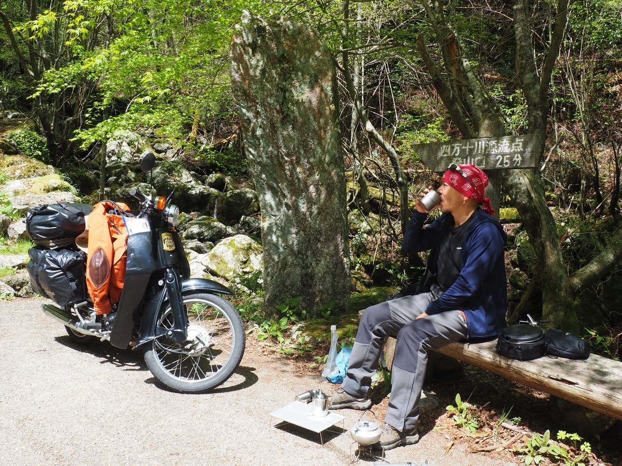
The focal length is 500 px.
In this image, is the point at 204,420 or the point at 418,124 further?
the point at 418,124

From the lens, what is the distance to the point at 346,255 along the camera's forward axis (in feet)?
18.0

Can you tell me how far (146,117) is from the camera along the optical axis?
9.24 m

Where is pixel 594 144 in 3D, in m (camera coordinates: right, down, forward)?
(5.73, -1.79, 10.02)

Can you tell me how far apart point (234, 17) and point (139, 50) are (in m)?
2.81

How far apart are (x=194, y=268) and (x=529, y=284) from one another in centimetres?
536

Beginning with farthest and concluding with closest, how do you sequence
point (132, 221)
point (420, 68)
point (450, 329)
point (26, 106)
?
point (26, 106) → point (420, 68) → point (132, 221) → point (450, 329)

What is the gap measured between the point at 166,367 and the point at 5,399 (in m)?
1.15

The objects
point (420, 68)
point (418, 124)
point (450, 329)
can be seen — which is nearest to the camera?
point (450, 329)

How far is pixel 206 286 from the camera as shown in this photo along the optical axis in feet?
12.4

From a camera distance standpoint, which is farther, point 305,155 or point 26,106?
point 26,106

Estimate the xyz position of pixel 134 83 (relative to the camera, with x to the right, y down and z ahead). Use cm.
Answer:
(-329, -280, 923)

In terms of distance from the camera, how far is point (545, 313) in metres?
5.00

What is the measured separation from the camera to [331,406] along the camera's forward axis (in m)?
3.46

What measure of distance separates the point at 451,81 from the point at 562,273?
7.92ft

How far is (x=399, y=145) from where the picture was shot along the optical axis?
40.4ft

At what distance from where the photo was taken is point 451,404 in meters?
3.63

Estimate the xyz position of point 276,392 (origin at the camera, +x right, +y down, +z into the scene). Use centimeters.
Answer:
(-26, 122, 380)

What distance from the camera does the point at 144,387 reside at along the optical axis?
3.70 meters

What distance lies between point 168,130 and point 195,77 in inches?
51.6

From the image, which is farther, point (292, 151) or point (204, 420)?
point (292, 151)

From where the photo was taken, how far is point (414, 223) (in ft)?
12.3

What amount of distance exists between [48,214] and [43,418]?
1.76m
